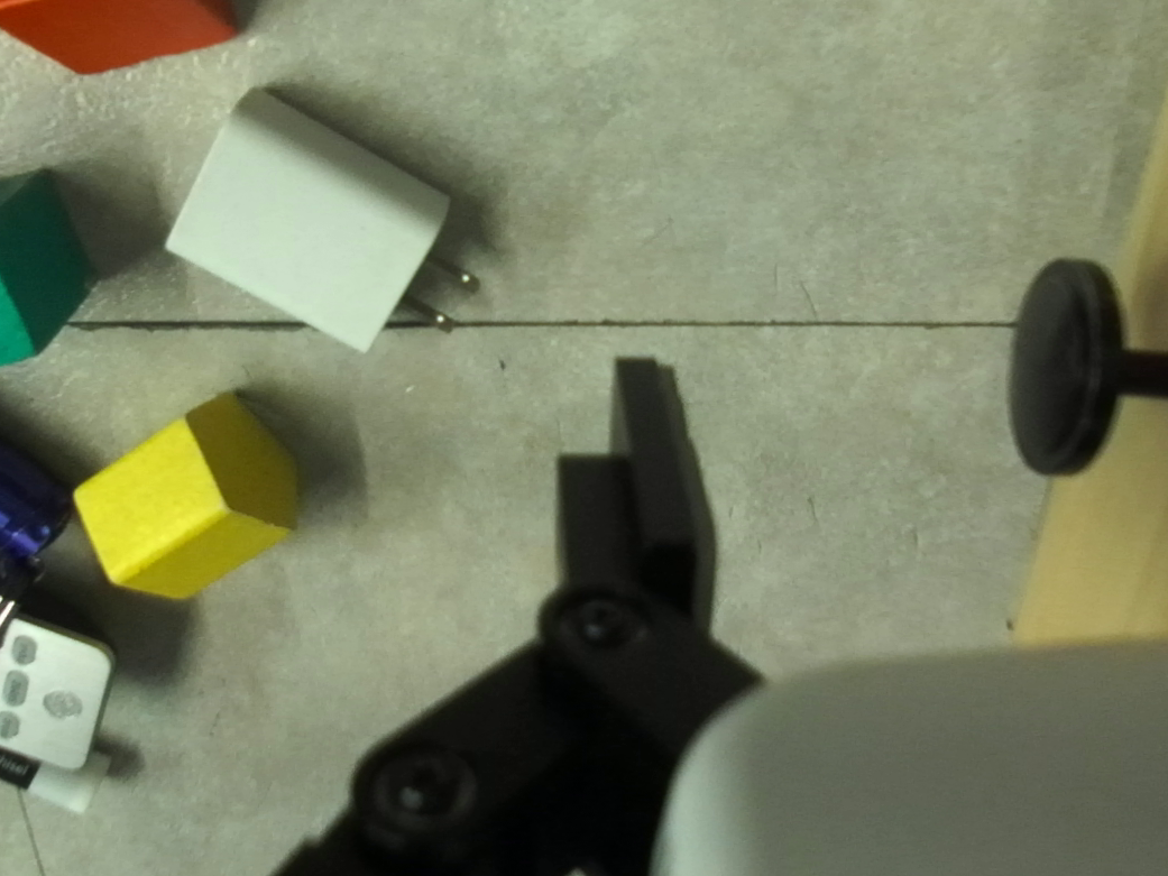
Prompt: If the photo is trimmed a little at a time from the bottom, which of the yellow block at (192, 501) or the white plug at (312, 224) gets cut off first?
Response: The yellow block

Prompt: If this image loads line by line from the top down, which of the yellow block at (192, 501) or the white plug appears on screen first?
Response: The white plug

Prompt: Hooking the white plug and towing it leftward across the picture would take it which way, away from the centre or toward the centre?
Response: Away from the centre

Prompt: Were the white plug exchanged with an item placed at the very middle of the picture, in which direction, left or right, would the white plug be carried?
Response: Right

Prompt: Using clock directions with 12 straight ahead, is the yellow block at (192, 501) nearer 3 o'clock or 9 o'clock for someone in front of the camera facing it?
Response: 3 o'clock

